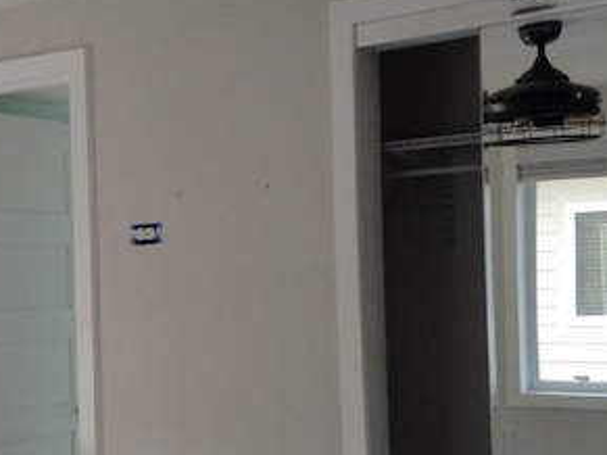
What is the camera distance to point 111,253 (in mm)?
3505

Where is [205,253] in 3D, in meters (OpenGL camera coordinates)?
(-0.28, -0.08, -3.34)

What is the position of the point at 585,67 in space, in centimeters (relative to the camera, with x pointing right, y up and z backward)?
(67, 38, -290)

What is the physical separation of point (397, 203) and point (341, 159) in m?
0.45

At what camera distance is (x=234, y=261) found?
3.29 metres

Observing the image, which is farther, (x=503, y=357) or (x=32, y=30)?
(x=32, y=30)

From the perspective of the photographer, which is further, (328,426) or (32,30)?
(32,30)

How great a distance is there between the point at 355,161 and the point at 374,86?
0.24m

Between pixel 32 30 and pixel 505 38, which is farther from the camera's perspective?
pixel 32 30

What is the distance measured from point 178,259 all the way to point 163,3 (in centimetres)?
76

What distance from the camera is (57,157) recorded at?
4662 mm

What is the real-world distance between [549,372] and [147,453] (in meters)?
1.20

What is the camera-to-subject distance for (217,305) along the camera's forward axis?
10.9 ft

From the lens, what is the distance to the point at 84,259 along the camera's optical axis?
139 inches

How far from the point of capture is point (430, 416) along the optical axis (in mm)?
3469

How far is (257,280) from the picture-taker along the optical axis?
3.25 meters

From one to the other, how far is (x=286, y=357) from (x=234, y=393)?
0.66ft

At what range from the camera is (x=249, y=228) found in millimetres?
3268

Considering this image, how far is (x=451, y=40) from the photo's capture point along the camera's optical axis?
3.11 meters

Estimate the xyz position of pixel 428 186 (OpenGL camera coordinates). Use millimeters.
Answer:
(361, 117, -3443)

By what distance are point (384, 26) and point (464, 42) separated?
0.22 metres
